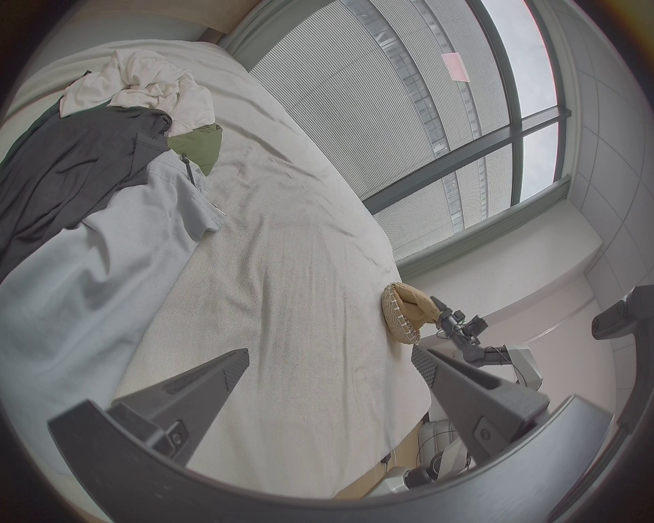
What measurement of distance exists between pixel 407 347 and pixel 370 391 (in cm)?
49.4

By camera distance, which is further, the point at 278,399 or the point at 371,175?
the point at 371,175

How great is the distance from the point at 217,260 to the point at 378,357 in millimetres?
491

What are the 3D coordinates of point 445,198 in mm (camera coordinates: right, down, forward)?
(1086, -580, 1378)

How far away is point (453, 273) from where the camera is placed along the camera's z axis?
175.4cm

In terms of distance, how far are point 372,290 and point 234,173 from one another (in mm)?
595

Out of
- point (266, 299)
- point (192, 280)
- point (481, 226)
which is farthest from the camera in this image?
point (481, 226)

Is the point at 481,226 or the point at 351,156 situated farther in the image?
the point at 481,226

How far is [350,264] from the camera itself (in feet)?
1.944

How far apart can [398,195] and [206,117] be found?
1411 mm

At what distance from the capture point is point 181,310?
0.160m

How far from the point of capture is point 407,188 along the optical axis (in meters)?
1.307

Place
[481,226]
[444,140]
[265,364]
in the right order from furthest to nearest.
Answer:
[481,226]
[444,140]
[265,364]

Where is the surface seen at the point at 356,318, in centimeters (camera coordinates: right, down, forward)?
(8.3, 15.9, 47.5)

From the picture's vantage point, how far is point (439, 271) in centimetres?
186.4

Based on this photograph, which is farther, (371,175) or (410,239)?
(410,239)

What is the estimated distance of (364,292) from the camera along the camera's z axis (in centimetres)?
60.1

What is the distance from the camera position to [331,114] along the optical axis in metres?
0.966

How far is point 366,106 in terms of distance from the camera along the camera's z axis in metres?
0.923

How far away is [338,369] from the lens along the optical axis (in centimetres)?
33.3

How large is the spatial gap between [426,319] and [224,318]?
63.4cm

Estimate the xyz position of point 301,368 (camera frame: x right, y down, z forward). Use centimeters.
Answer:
(-4.2, 17.7, 26.5)

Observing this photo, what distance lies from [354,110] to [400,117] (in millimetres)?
340
